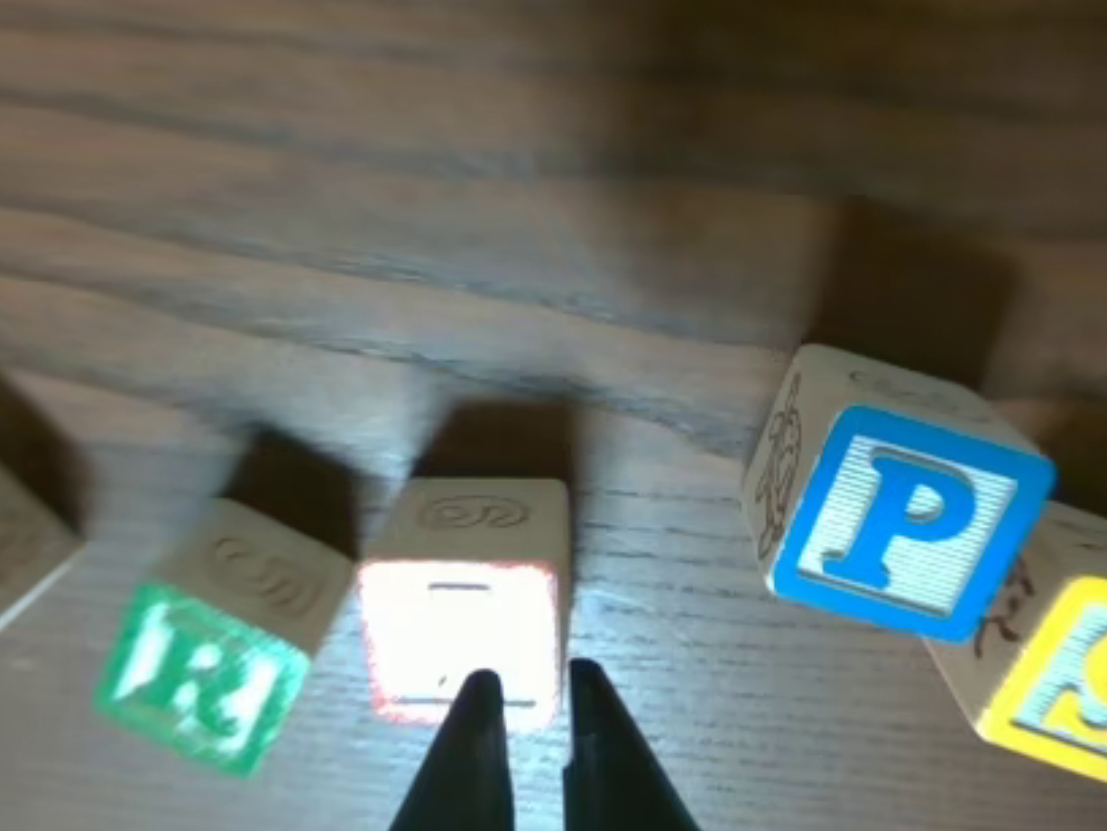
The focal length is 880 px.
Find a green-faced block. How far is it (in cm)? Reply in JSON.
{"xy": [204, 680], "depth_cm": 14.1}
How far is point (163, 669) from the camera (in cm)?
14.2
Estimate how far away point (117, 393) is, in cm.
16.0
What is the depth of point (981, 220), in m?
0.13
